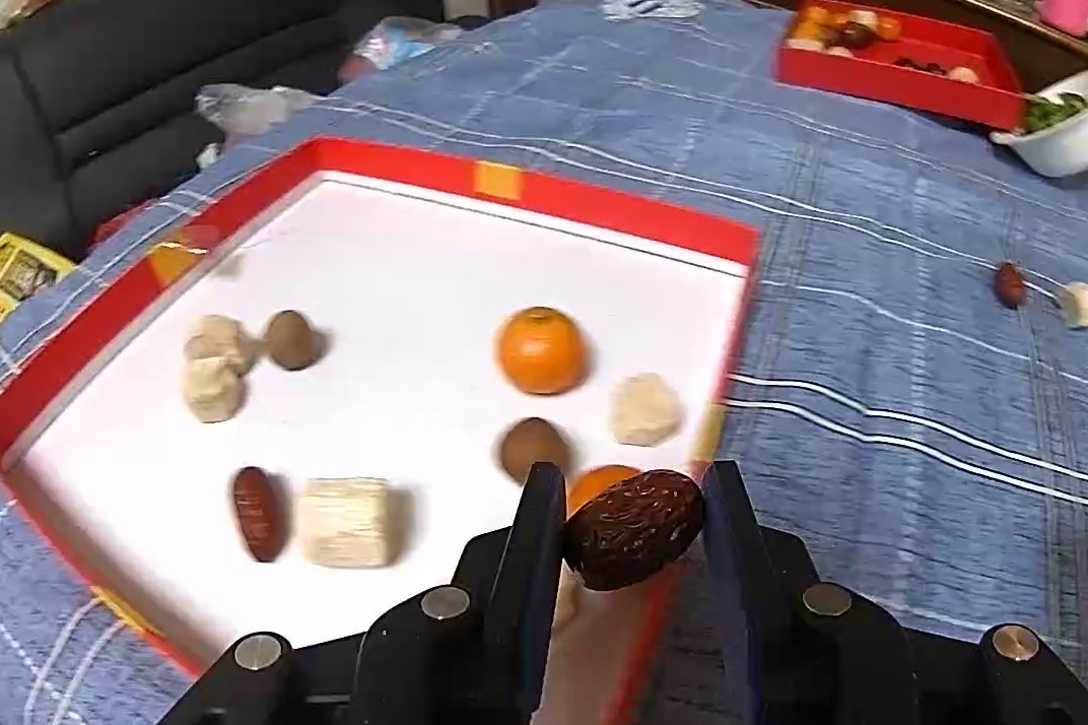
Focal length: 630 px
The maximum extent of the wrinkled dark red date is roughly 3 cm.
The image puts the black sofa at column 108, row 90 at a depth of 75 cm.
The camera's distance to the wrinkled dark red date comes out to 11 cm.
